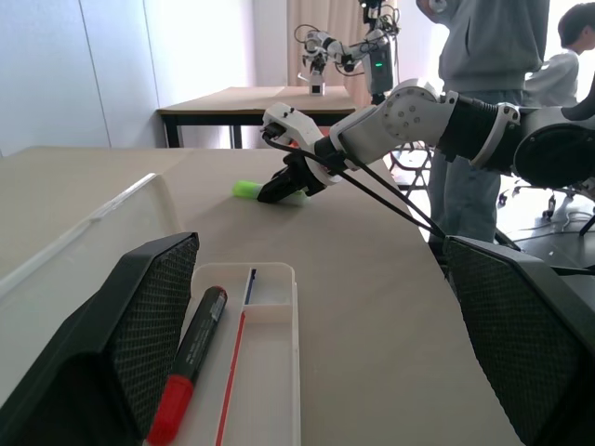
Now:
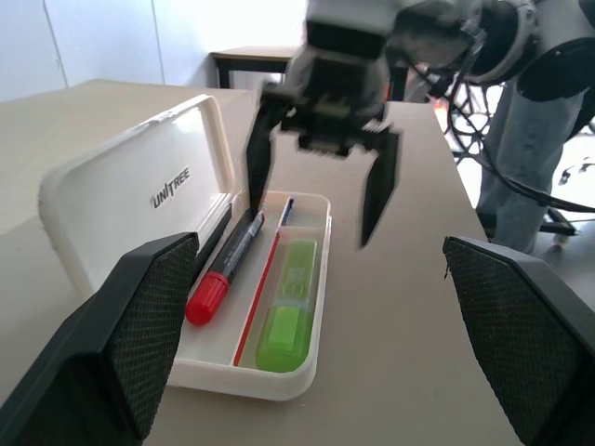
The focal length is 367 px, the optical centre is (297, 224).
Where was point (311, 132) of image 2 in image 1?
moved
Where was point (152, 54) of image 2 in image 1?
[96, 116]
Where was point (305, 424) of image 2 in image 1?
out of view
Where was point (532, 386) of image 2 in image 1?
on the gripper
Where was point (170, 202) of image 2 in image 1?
hidden
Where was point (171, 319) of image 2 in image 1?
on the gripper
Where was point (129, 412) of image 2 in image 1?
on the gripper
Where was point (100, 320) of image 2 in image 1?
on the gripper
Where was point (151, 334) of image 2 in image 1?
on the gripper
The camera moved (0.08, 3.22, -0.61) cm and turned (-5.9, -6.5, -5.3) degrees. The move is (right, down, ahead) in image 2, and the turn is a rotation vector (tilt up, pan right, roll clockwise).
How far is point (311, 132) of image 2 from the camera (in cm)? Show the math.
In image 1: it moved, so can't triangulate
Depth ≈ 24.3 cm
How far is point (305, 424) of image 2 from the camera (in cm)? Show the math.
In image 1: out of view, so can't triangulate
Depth ≈ 17.6 cm
